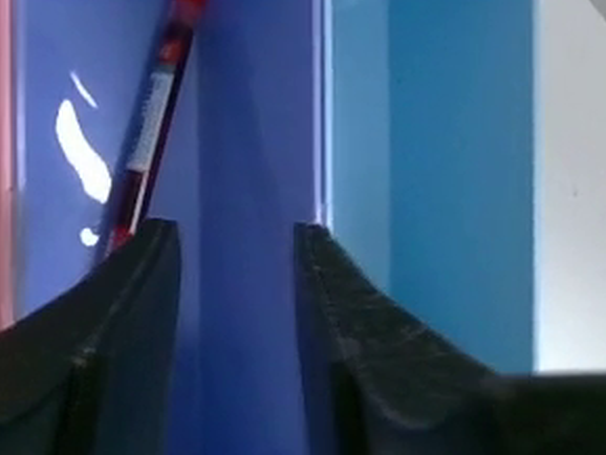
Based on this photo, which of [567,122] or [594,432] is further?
[567,122]

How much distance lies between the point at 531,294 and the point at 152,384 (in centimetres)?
15.5

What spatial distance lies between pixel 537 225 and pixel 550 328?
126 millimetres

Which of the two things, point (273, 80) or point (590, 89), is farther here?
point (590, 89)

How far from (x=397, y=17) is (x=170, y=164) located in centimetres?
9.7

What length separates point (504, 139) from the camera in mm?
248

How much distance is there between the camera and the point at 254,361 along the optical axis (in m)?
0.232

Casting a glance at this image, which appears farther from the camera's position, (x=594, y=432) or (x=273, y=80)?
(x=273, y=80)

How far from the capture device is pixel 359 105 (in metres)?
0.287

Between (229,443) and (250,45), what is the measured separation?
4.57 inches

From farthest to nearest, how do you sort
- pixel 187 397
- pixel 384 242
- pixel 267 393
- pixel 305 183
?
1. pixel 384 242
2. pixel 187 397
3. pixel 267 393
4. pixel 305 183

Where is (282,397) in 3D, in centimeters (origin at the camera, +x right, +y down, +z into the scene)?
(-0.6, 4.4, 22.1)

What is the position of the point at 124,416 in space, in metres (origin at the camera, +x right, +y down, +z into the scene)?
(-0.020, 0.021, 0.094)

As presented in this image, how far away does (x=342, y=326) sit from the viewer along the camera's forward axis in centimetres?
9.5

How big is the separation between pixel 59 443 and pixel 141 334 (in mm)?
38

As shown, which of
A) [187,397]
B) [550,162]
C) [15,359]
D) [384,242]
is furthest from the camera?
[550,162]

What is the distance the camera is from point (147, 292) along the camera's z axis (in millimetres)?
110

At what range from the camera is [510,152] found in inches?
9.68

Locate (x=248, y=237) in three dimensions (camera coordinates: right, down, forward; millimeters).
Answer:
(-16, 3, 232)

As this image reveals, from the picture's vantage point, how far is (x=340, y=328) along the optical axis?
0.311ft

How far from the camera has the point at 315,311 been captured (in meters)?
0.101

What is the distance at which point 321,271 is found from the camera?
11.5 centimetres

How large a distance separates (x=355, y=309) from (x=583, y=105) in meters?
0.286
